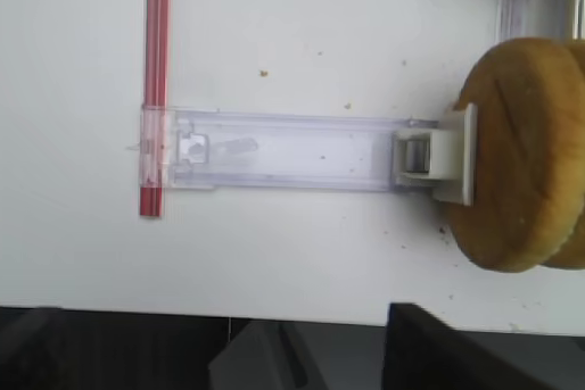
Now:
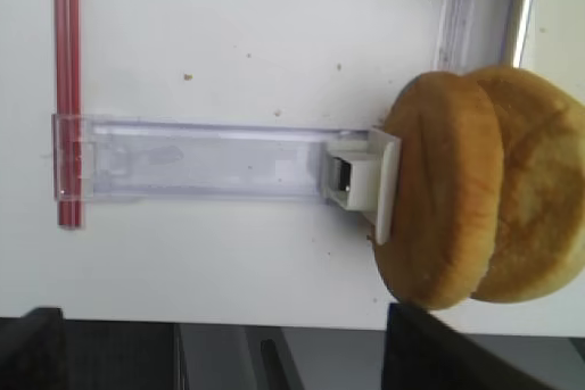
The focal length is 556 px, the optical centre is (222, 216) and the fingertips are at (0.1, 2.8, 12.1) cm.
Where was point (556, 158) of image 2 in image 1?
out of view
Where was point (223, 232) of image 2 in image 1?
[297, 222]
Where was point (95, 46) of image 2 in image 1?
[181, 44]
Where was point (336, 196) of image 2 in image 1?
[412, 175]
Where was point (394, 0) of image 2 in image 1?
[453, 1]
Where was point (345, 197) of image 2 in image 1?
[425, 170]
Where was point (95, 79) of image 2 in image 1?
[179, 75]
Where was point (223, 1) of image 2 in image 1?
[297, 4]
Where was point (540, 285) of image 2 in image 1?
out of view
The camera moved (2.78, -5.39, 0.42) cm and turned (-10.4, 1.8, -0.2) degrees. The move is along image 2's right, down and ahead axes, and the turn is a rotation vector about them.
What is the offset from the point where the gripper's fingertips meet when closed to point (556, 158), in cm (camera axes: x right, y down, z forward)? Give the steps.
In image 1: out of view, so can't triangulate
Depth by eye ≈ 18.5 cm
Right of the camera = (x − centre x) × depth / focal length = (556 − 222) × 18.5 / 556 = 11.1 cm
Down from the camera = (y − centre y) × depth / focal length = (158 − 216) × 18.5 / 556 = -1.9 cm
From the fingertips = (right, down, depth) − fingertips = (11.1, -1.9, 18.5) − (0.1, 2.8, 12.1) = (11.0, -4.7, 6.4) cm
Between the fingers? no
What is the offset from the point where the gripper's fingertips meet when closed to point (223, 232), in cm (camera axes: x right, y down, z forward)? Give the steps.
In image 1: (297, 222)
Lens distortion: small
Corrected for the turn = (297, 222) rotated by (10.4, -1.8, 0.2) degrees = (280, 121)
Parallax in y = 121 − 232 = -111 px
Pixels from centre = 121 − 216 = -95 px
Depth = (focal length × move down − pixels from centre × move ahead) / parallax = (556 × (-5.39) − (-95) × 0.42) / (-111) = (-2996.84 − (-39.9)) / (-111) = -2956.94 / (-111) = 26.6 cm
Right of the camera = (x − centre x) × depth / focal length = (223 − 222) × 26.6 / 556 = 0.0 cm
Down from the camera = (y − centre y) × depth / focal length = (232 − 216) × 26.6 / 556 = 0.8 cm
From the fingertips = (right, down, depth) − fingertips = (0.0, 0.8, 26.6) − (0.1, 2.8, 12.1) = (-0.1, -2.0, 14.5) cm
Between the fingers? no
